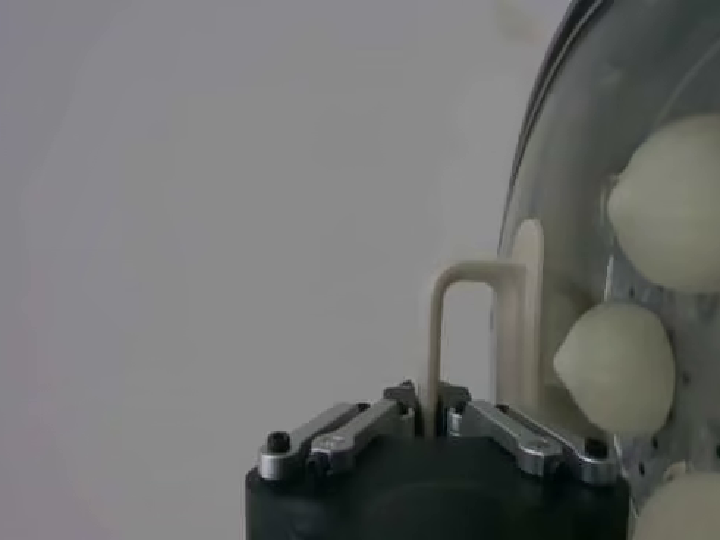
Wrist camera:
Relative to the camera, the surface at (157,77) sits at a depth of 0.55 metres.
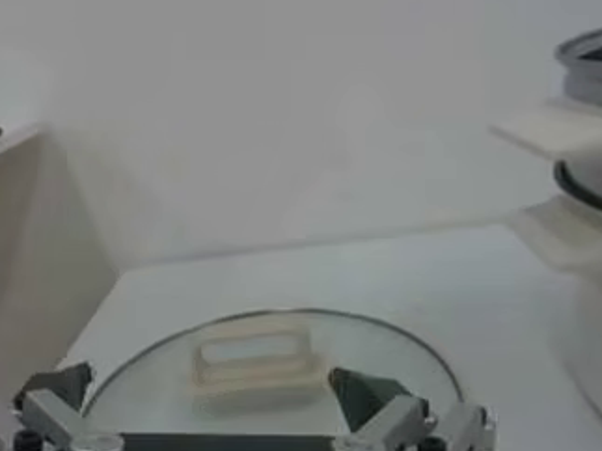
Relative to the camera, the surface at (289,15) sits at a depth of 0.68 metres.
